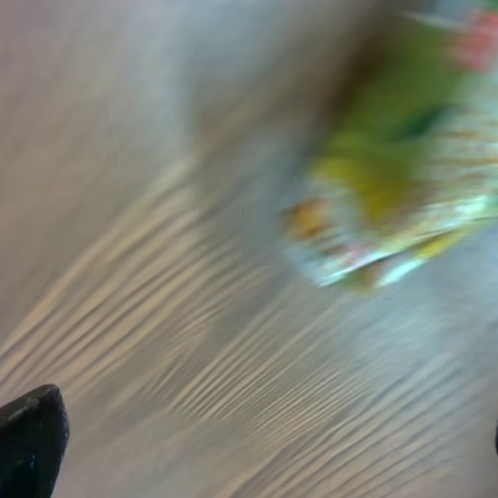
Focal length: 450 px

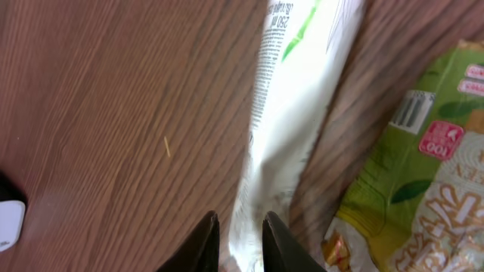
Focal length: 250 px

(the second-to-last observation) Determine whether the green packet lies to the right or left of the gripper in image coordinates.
right
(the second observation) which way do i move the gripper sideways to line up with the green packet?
right
